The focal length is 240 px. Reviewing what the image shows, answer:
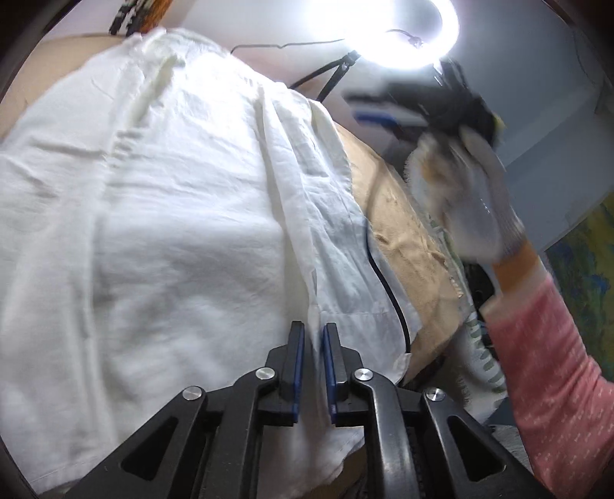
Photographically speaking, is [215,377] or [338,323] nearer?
[215,377]

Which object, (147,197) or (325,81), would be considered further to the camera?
(325,81)

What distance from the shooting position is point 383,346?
168 mm

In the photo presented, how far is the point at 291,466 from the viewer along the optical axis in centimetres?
8.2

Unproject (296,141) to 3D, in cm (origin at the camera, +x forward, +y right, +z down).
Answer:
(23.1, -1.5, -13.4)

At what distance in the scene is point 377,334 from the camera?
0.169 meters

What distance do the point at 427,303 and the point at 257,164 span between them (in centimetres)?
27.0

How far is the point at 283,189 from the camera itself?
173 mm

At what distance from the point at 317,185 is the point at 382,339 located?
5.80 inches

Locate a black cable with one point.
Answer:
(387, 284)

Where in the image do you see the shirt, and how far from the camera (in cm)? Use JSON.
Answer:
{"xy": [154, 211], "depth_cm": 9.6}

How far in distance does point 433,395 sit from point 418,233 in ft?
1.424

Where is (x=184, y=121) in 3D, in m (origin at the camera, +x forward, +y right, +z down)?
(0.149, -0.106, -0.120)

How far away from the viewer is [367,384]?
0.070 meters

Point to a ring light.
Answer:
[383,34]

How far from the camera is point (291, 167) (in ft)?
0.617

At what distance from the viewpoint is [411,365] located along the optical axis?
19.7cm

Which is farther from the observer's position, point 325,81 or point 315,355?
point 325,81

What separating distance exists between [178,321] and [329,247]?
0.399 ft

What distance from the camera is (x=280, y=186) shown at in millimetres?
175
